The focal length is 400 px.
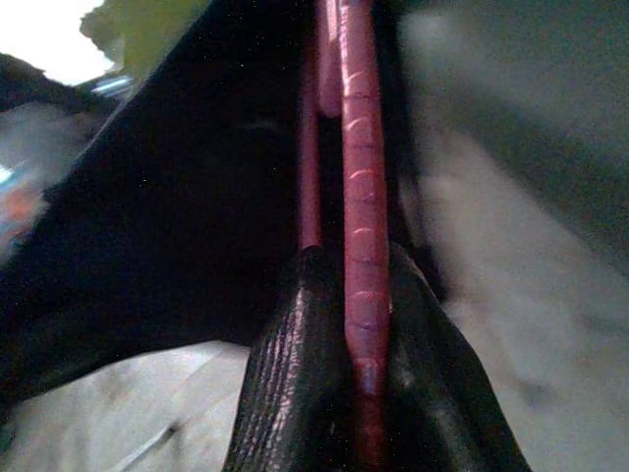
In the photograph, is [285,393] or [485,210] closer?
[285,393]

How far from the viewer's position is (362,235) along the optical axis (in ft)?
0.207

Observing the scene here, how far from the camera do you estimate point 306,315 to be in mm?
63

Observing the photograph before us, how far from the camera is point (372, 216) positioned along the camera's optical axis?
64 mm

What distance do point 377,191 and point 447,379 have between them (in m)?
0.030

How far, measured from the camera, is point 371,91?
0.222ft

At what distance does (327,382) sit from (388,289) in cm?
1.8

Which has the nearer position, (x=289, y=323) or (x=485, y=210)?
(x=289, y=323)

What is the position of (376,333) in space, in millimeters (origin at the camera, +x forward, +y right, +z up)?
(61, 10, -16)

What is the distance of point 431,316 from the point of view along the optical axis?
6.3 centimetres

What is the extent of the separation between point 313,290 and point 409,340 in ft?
0.058

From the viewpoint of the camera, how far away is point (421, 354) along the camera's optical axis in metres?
0.058

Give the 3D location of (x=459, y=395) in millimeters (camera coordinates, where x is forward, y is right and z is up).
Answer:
(55, 20, -23)

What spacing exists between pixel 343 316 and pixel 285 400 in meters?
0.016

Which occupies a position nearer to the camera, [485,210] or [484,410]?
[484,410]

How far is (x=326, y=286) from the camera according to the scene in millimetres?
68

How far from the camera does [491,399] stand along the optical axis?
0.190 feet

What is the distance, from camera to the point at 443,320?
0.064 meters

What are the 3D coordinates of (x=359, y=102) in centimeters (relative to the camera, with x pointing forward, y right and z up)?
(6.7, 0.8, 2.1)
